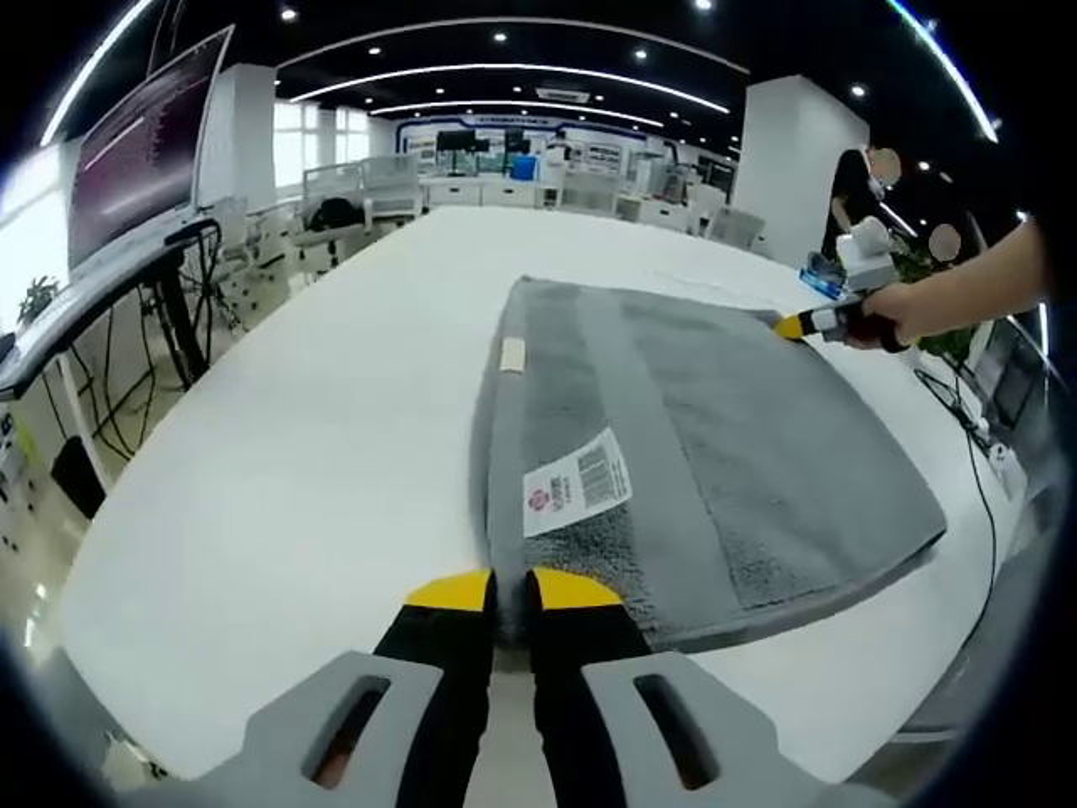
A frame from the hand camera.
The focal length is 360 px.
Prompt: Where in 3D space is the small white tag, relative to the camera? Use the camera axes x forward, y left, z up and give the answer in metres.
Response: (0.235, 0.010, 0.037)

Prompt: In metres, what is the displacement from the camera's optical center to the white barcode label? Use the axes x forward, y left, z up.
Response: (0.143, -0.019, -0.029)

